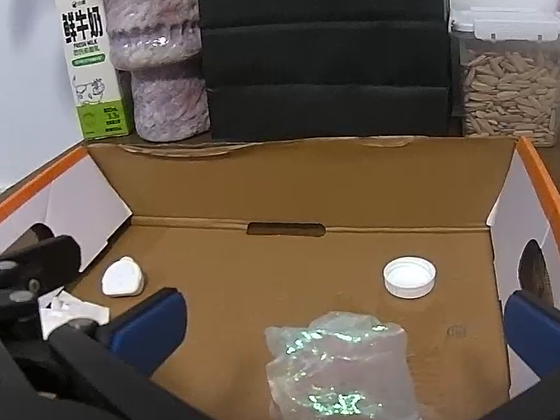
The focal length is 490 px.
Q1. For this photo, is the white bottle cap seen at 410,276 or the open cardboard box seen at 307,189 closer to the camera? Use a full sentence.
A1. Looking at the white bottle cap seen at 410,276 and the open cardboard box seen at 307,189, what sits nearer the lens is the white bottle cap.

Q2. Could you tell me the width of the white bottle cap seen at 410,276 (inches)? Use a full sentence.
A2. The white bottle cap seen at 410,276 is approximately 1.2in in width.

